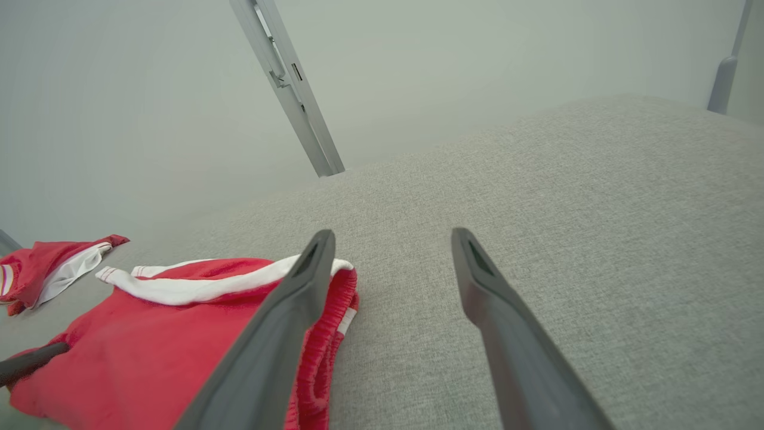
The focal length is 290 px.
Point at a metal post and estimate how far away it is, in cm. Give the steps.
Location: (289, 83)
Edges: (274, 90), (306, 77)
Span in pixels = √((306 - 274)² + (90 - 77)²) = 35 px
Physical span ≈ 7.8 cm
Distance from the camera = focal length · physical span / span in pixels = 290 · 7.8 / 35 = 64.6 cm
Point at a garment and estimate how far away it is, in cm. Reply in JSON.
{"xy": [150, 334], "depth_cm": 20.9}
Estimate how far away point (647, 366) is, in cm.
13.6
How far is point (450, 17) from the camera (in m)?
0.569
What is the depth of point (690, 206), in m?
0.197
